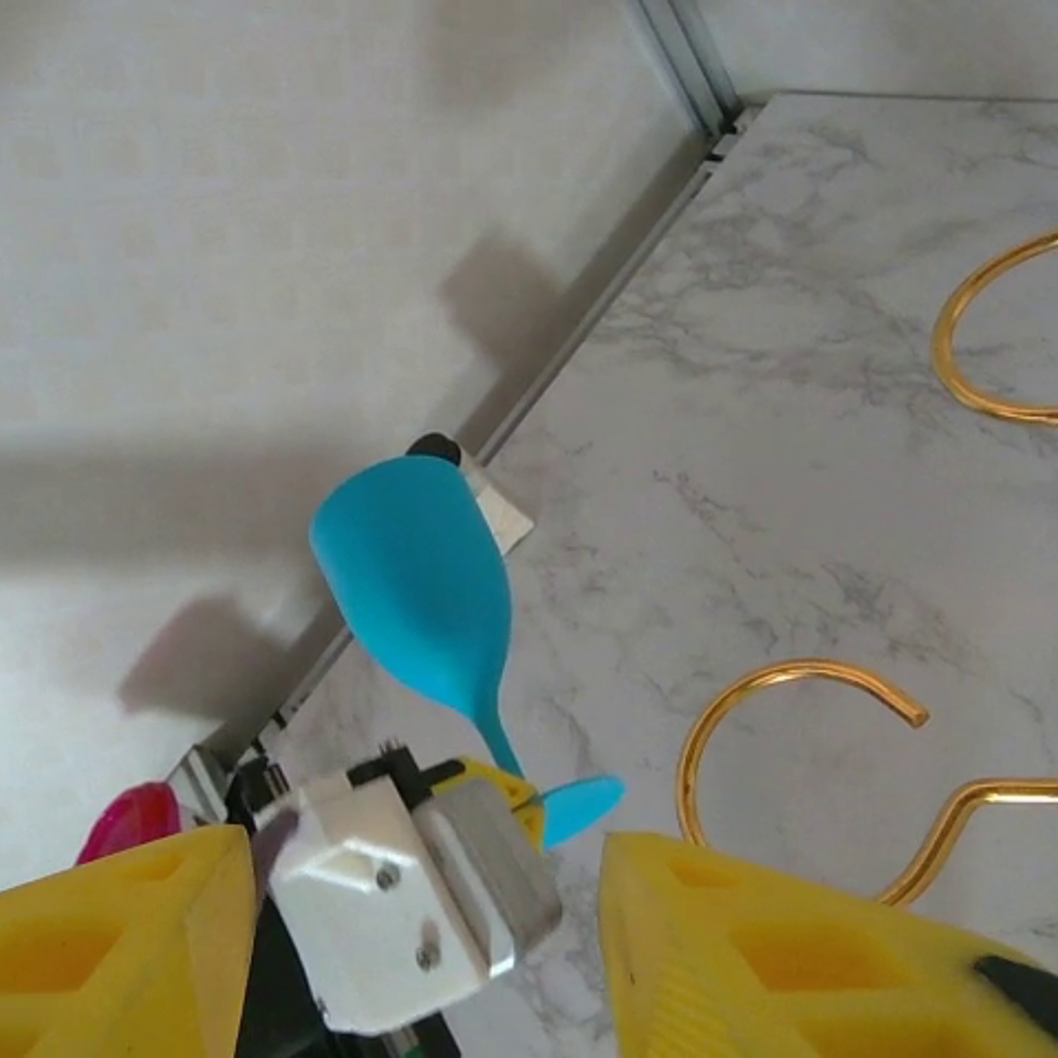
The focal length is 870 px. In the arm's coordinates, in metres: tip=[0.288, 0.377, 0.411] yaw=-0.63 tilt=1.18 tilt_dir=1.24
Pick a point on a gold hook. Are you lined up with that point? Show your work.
Gold hook: at (986, 792)
Spot straight below the gripper: below the picture
Gap right in the picture ~ 0.036 m
Gap up in the picture ~ 0.120 m
Picture right, in the arm's axes = (cos(yaw), sin(yaw)) = (cos(-0.63), sin(-0.63)) = (0.808, -0.589)
Picture up, in the arm's axes = (-sin(yaw), cos(yaw)) = (0.589, 0.808)
Move = gap right * picture right + gap up * picture up = 0.036 * (0.808, -0.589) + 0.120 * (0.589, 0.808) = (0.100, 0.076) m
Target = tip + move = (0.288, 0.377) + (0.100, 0.076) = (0.388, 0.453) m
Distance to move = sqrt(0.100**2 + 0.076**2) = 0.126 m
Lined up (within 0.02 m)? 0.126 >= 0.02, so no
